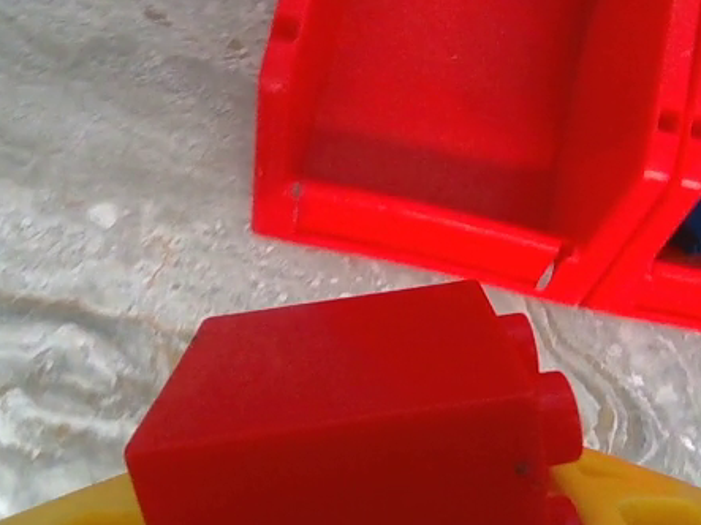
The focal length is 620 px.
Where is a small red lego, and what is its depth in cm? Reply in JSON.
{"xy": [339, 460], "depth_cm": 5.5}
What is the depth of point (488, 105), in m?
0.253
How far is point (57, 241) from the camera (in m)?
0.239
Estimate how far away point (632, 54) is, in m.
0.201
